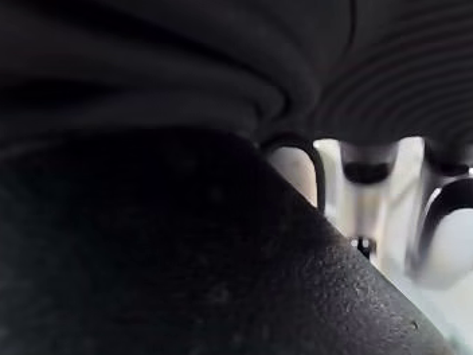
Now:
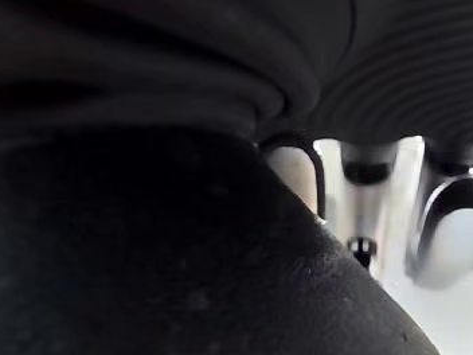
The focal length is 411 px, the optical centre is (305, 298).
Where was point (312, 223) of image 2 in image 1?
on the gripper
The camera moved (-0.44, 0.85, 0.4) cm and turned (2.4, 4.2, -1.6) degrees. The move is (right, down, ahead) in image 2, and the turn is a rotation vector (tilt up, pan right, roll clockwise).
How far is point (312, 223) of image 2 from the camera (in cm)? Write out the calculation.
In image 1: it moves with the camera, so can't triangulate
Depth ≈ 7.0 cm
